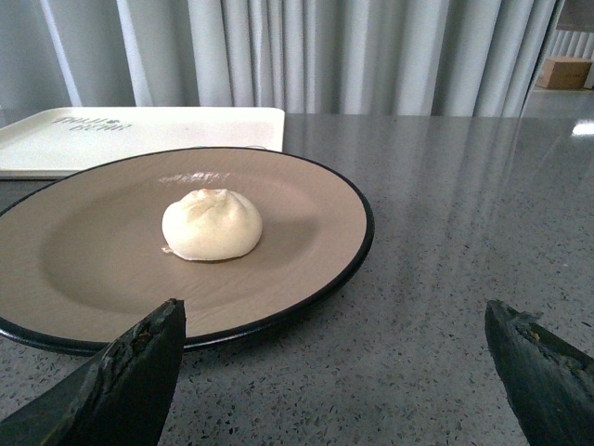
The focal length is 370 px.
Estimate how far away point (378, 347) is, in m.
0.20
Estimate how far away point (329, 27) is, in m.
0.58
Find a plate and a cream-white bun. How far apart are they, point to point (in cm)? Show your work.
Plate: pixel (85, 267), depth ≈ 21.9 cm
Cream-white bun: pixel (213, 225), depth ≈ 20.7 cm
Gap in the image plane ≈ 8.3 cm
Depth gap = 21.9 - 20.7 = 1.2 cm
Distance = √(gap in the image plane² + depth gap²) = √(8.3² + 1.2²) = 8.4 cm
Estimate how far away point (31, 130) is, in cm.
53.4
